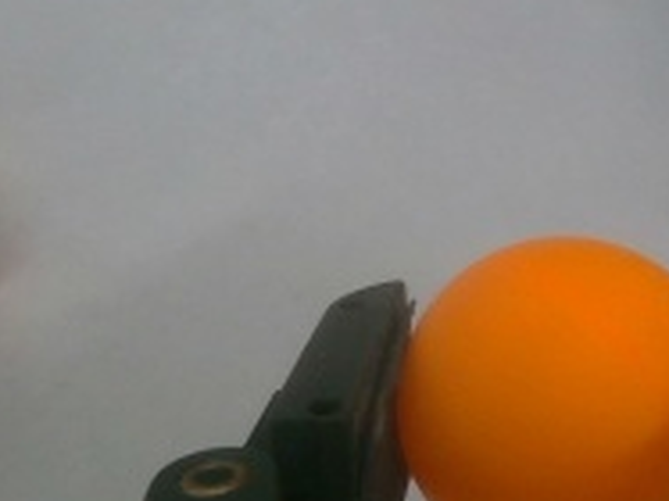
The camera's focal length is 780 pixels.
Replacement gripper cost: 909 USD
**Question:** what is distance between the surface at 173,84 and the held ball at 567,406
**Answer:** 0.181 m.

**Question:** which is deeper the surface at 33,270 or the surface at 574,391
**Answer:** The surface at 33,270.

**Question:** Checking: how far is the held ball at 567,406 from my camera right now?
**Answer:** 0.067 m.

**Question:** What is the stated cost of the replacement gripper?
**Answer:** The stated cost of the replacement gripper is 909 USD.

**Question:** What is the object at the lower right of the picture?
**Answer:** It is a smooth, round orange ball.

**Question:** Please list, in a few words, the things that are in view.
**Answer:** Orange ball, dark gripper finger, plain grey surface

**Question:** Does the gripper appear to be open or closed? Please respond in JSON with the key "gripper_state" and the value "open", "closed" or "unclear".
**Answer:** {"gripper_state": "unclear"}

